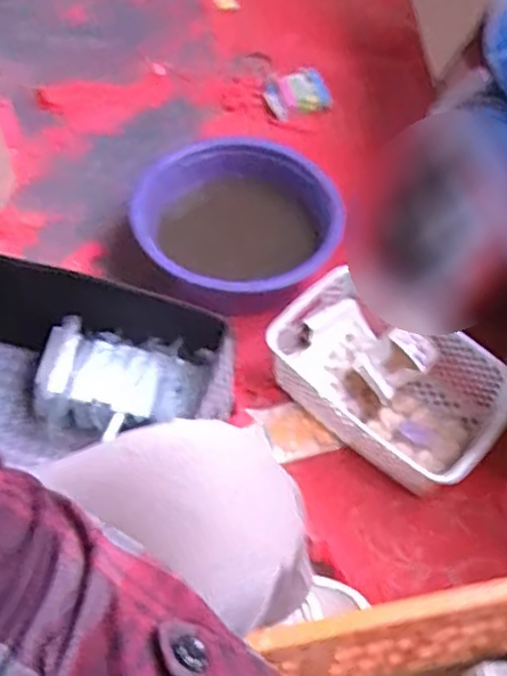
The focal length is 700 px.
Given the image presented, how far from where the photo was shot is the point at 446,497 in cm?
87.0

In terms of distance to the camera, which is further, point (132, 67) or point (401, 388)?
point (132, 67)

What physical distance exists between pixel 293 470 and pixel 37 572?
2.015ft

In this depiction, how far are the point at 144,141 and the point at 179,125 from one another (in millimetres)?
70

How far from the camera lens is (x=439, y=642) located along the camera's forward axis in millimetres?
601

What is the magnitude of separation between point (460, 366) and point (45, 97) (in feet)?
2.934

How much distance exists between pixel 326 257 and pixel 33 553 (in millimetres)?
698

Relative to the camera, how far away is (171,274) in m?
0.930

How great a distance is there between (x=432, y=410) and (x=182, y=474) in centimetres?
60.8

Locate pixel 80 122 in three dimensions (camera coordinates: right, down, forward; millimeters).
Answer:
(-320, -397, 1331)

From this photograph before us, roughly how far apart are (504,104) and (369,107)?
63.1 cm

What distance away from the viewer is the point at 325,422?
0.925 meters

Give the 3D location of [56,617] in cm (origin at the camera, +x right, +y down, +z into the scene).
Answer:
(-8.2, 11.7, 28.7)

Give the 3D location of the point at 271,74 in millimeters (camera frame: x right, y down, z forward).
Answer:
(39, -537, 1463)

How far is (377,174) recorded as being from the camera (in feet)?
3.453

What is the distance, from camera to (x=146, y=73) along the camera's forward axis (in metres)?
1.419

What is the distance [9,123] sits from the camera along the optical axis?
51.29 inches

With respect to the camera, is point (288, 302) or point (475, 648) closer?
point (475, 648)

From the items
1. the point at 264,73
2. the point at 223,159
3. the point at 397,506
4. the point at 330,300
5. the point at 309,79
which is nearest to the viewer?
the point at 397,506

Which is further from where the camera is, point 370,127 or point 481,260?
point 370,127

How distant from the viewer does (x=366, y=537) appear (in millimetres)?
841

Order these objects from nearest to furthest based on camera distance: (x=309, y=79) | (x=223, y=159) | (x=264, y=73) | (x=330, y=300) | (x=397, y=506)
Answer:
(x=397, y=506) < (x=330, y=300) < (x=223, y=159) < (x=309, y=79) < (x=264, y=73)

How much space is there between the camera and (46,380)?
0.877 meters
